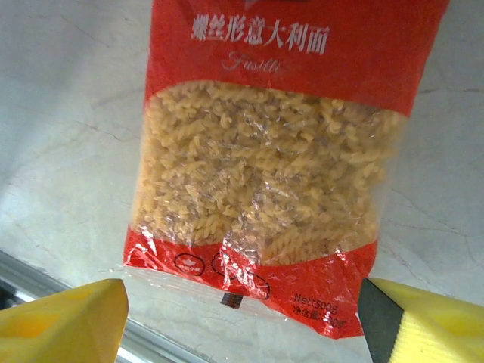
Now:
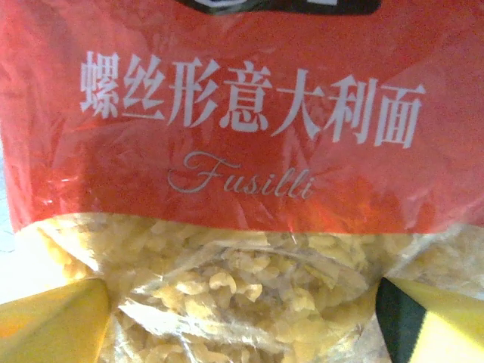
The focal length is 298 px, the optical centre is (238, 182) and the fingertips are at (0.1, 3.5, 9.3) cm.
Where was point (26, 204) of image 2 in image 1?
[159, 81]
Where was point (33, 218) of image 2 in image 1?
[161, 87]
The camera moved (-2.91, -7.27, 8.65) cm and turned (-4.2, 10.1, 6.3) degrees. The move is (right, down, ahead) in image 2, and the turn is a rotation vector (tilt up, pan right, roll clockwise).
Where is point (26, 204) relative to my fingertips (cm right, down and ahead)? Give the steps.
Match in image 1: (159, 81)
Lens distortion: small
With the camera's turn undone = (159, 81) rotated by (4.2, -10.1, -6.3) degrees = (83, 61)
Shift in y = 61 − 204 = -143 px
Pixels from centre = 61 − 182 = -121 px
Depth = (focal length × move down − pixels from centre × move ahead) ÷ shift = (298 × (-7.27) − (-121) × 8.65) ÷ (-143) = (-2166.46 − (-1046.65)) ÷ (-143) = -1119.81 ÷ (-143) = 7.8 cm
Right of the camera = (x − centre x) × depth ÷ focal length = (26 − 238) × 7.8 ÷ 298 = -5.5 cm
Down from the camera = (y − centre y) × depth ÷ focal length = (204 − 182) × 7.8 ÷ 298 = 0.6 cm
Offset = (right, down, depth) − fingertips = (-5.5, 0.6, 7.8) − (0.1, 3.5, 9.3) = (-5.6, -2.9, -1.5) cm
If I closed now, would that point be between the fingertips? no
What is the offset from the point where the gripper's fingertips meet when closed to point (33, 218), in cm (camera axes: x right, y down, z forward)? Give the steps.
Match in image 1: (161, 87)
Lens distortion: small
With the camera's turn undone = (161, 87) rotated by (4.2, -10.1, -6.3) degrees = (86, 68)
Shift in y = 68 − 218 = -150 px
Pixels from centre = 68 − 182 = -114 px
Depth = (focal length × move down − pixels from centre × move ahead) ÷ shift = (298 × (-7.27) − (-114) × 8.65) ÷ (-150) = (-2166.46 − (-986.1)) ÷ (-150) = -1180.36 ÷ (-150) = 7.9 cm
Right of the camera = (x − centre x) × depth ÷ focal length = (33 − 238) × 7.9 ÷ 298 = -5.4 cm
Down from the camera = (y − centre y) × depth ÷ focal length = (218 − 182) × 7.9 ÷ 298 = 1.0 cm
Offset = (right, down, depth) − fingertips = (-5.4, 1.0, 7.9) − (0.1, 3.5, 9.3) = (-5.5, -2.5, -1.4) cm
If I closed now, would that point be between the fingertips? no
